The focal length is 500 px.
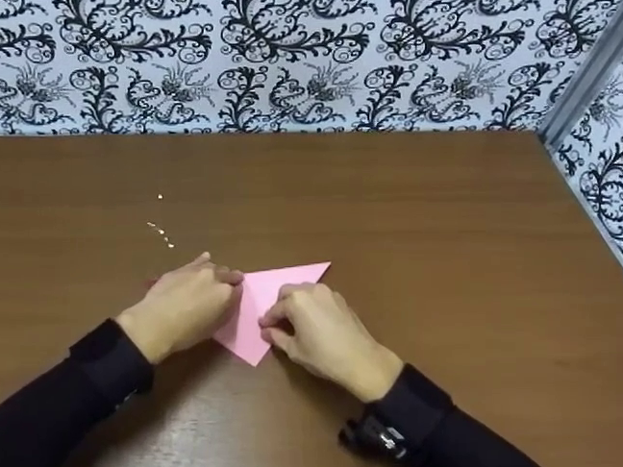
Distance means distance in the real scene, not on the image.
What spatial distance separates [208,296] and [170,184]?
0.999 feet

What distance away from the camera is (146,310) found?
1.605 ft

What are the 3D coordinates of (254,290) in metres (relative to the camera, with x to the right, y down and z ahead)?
(-0.075, 0.075, 0.665)

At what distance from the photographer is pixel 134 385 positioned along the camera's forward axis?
1.577ft

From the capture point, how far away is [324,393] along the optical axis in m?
0.596

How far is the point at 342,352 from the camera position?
0.522m

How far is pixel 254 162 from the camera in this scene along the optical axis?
2.790ft

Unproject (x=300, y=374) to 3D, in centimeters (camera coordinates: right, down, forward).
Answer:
(-1.4, 16.7, 60.2)

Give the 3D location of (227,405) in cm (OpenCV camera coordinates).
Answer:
(-9.4, 19.5, 56.1)

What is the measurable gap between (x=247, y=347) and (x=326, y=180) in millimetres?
345

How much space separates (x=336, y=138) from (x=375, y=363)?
1.647 ft

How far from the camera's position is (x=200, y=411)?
54.8 cm

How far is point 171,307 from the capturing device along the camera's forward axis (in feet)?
1.638

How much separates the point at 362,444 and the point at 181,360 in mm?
221

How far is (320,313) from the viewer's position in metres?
0.544

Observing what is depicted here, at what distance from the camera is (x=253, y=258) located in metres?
0.709

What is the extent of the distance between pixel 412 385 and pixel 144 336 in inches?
10.42
